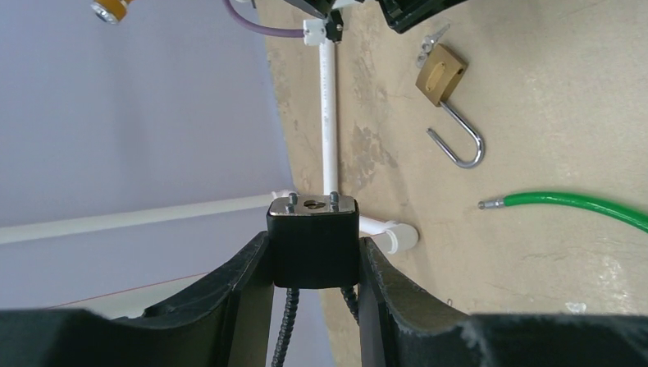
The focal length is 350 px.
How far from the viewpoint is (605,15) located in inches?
10.61

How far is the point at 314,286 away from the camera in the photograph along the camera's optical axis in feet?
0.43

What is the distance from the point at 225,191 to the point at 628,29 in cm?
67.2

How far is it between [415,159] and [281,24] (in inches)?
18.61

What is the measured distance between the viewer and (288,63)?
0.75 metres

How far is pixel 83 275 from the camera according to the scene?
604 millimetres

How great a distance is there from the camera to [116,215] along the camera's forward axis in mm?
626

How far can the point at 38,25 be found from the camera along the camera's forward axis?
66.1 cm

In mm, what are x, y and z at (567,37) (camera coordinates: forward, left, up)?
(294, -210, 126)

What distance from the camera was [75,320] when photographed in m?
0.04

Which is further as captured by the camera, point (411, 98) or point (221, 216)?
point (221, 216)

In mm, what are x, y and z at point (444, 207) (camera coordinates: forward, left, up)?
(434, -150, -30)

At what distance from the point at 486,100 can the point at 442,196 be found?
0.414ft

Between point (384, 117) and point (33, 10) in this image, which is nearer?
point (384, 117)

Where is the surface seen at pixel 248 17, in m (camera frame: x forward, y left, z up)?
(0.891, 0.188, 0.417)

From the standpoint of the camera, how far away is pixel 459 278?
425 mm

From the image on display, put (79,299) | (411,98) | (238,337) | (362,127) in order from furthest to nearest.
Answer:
1. (79,299)
2. (362,127)
3. (411,98)
4. (238,337)

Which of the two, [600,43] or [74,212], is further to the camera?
[74,212]

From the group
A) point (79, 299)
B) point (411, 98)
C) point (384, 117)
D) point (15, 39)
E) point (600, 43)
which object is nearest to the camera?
point (600, 43)

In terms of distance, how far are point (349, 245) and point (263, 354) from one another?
45 mm

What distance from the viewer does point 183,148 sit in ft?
2.39

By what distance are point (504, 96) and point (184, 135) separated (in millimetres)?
609

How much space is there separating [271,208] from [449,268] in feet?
1.21
